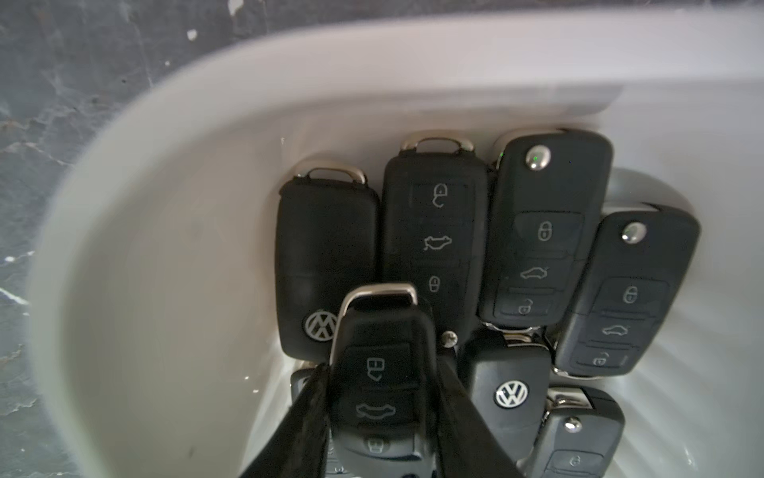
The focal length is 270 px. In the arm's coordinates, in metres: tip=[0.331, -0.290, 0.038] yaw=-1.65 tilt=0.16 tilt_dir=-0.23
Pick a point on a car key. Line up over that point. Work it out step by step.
Car key: at (382, 389)
Going straight down, the gripper lands at: (381, 380)
Offset right in the image ≈ 0.000 m
Offset up in the image ≈ 0.015 m, ignoring height (the point only appears below the landing spot because of the viewpoint)
Image right, in the arm's axes = (cos(yaw), sin(yaw)) = (cos(-1.65), sin(-1.65)) = (-0.079, -0.997)
Image up, in the arm's axes = (-sin(yaw), cos(yaw)) = (0.997, -0.079)
Move = offset right × image right + offset up × image up = 0.000 × (-0.079, -0.997) + 0.015 × (0.997, -0.079) = (0.015, -0.001) m
New position = tip + move = (0.331, -0.290) + (0.015, -0.001) = (0.346, -0.291) m
Distance to move = √(0.015² + (-0.001)²) = 0.015 m
Lined up already (within 0.02 m)? 0.015 < 0.02, so yes
